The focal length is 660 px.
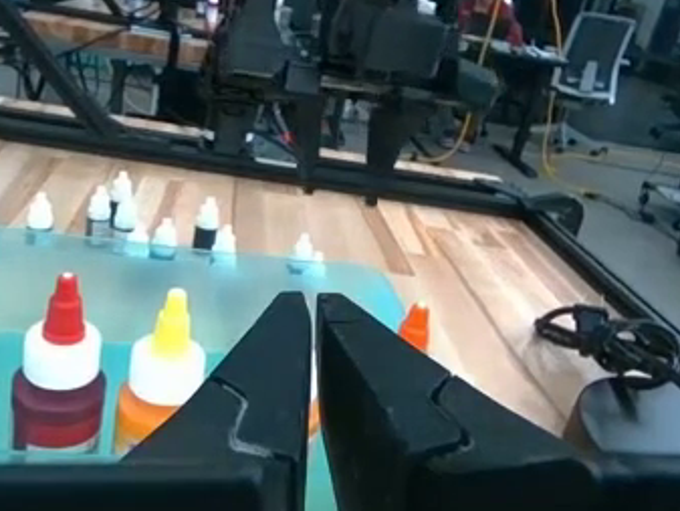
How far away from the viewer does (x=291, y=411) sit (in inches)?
2.71

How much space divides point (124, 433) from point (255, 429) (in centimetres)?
19.0

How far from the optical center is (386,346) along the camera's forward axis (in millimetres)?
87

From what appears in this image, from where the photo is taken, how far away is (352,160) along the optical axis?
0.83 metres

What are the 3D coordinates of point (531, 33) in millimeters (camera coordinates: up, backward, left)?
(1505, -4533, -1281)

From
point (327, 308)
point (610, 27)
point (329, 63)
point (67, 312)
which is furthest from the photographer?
point (610, 27)

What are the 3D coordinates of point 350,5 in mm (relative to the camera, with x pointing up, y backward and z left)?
(155, -401, -6)

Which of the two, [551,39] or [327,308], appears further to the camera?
[551,39]

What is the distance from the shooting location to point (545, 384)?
478mm

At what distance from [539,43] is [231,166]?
4292 millimetres

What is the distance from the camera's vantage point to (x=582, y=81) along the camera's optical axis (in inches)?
182.03

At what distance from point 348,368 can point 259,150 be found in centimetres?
71.9

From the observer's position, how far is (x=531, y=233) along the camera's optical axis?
78.7 cm

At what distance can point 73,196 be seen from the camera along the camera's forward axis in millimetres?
614

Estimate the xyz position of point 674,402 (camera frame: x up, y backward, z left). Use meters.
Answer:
(-0.089, -0.431, -0.202)

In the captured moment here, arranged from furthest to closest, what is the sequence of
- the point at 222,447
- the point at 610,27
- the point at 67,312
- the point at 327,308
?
the point at 610,27, the point at 67,312, the point at 327,308, the point at 222,447

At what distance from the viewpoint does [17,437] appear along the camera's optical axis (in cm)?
23.3

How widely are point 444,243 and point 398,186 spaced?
133 mm

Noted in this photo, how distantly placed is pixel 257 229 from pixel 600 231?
11.391ft

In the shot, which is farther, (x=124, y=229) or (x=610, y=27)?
(x=610, y=27)

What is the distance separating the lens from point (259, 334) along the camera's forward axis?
0.09m

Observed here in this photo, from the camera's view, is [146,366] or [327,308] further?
[146,366]
